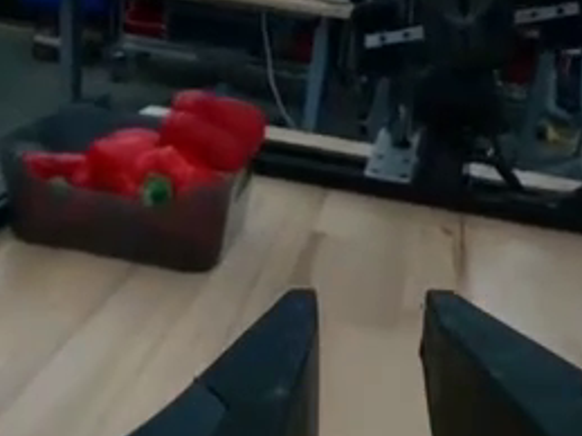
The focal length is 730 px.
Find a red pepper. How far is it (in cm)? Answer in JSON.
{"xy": [207, 142], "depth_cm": 59.2}
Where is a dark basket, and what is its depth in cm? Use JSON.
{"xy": [171, 237], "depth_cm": 56.4}
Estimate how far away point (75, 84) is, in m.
3.42
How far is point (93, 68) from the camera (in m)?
3.88
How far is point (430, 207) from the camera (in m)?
0.77
